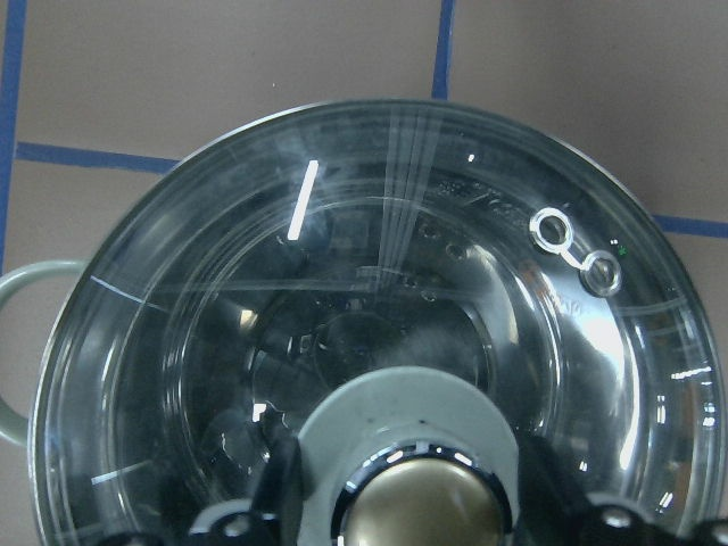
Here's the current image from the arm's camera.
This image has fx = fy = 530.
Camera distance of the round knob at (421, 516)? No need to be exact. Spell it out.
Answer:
Thirteen centimetres
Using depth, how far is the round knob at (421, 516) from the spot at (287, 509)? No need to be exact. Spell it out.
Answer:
Three centimetres
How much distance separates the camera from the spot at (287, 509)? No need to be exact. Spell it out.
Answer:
Twelve centimetres
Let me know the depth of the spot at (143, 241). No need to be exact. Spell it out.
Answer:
Eighteen centimetres
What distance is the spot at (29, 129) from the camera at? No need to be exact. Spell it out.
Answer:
Thirty centimetres
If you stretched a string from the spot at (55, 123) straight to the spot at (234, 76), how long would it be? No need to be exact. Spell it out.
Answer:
Ten centimetres
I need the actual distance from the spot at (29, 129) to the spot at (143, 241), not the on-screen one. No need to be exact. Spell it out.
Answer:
Eighteen centimetres
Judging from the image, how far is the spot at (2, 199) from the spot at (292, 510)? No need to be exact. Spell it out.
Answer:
Twenty-seven centimetres
